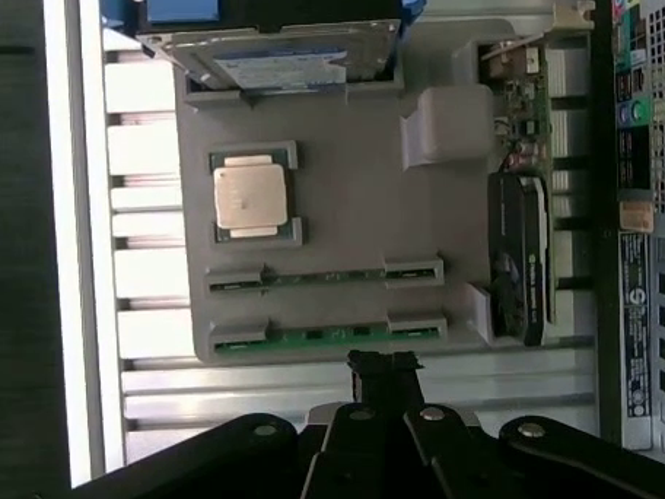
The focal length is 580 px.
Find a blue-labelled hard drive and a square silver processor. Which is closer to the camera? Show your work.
Blue-labelled hard drive: at (255, 32), depth ≈ 21.8 cm
Square silver processor: at (250, 187), depth ≈ 35.0 cm
Depths: 21.8 < 35.0
Answer: blue-labelled hard drive
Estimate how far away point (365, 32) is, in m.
0.23
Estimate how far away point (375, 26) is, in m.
0.22
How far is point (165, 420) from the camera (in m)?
0.38
